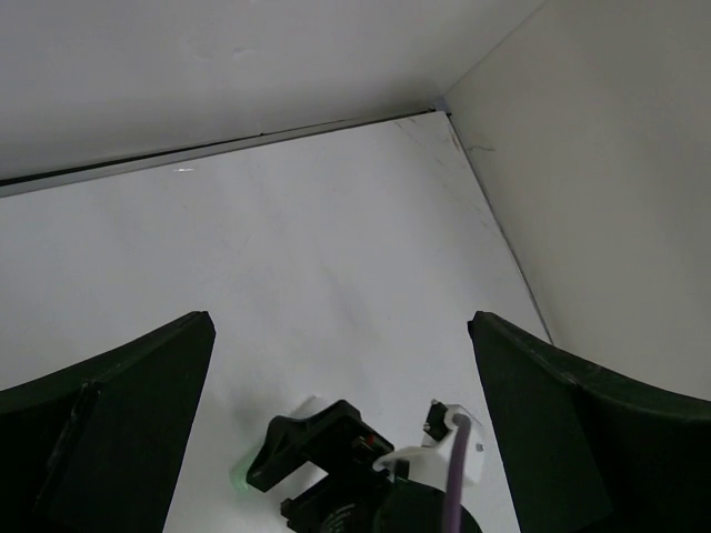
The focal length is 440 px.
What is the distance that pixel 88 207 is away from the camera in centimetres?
37.9

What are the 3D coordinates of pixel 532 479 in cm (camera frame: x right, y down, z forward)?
(4.1, 4.8, 10.1)

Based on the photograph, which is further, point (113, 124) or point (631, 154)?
point (631, 154)

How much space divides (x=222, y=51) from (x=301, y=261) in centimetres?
22.1

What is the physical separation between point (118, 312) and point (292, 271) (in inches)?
6.98

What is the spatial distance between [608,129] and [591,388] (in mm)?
628

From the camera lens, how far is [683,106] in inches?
20.55

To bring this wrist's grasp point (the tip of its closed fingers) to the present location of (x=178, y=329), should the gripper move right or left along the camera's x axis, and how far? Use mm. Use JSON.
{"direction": "left", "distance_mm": 46}

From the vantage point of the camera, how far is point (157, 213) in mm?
412

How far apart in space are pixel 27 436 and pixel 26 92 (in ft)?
1.126

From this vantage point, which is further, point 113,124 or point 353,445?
point 113,124

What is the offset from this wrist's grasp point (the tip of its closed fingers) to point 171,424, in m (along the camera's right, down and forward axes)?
(-0.045, 0.025, -0.032)

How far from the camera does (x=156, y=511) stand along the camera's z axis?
0.357 feet

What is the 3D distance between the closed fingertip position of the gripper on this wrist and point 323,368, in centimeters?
33.8

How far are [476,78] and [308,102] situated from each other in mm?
321

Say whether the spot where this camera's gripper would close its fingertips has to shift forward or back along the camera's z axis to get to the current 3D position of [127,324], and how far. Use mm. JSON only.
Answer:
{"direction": "forward", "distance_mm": 224}

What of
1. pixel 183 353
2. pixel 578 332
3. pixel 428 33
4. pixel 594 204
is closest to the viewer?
pixel 183 353

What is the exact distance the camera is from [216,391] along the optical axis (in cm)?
40.3

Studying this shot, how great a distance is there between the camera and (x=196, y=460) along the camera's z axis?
0.379 metres

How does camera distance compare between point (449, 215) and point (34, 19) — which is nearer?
point (34, 19)

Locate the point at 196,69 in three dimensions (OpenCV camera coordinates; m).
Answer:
(-0.141, -0.177, 0.374)

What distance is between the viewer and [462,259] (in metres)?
0.655

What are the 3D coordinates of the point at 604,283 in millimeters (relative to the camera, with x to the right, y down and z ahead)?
(378, 16, 662)

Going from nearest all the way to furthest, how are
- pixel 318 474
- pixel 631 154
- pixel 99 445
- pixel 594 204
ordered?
1. pixel 99 445
2. pixel 318 474
3. pixel 631 154
4. pixel 594 204

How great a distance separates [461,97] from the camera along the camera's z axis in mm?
734

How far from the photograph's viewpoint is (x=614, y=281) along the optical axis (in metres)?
0.650

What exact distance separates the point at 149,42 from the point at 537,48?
533 mm
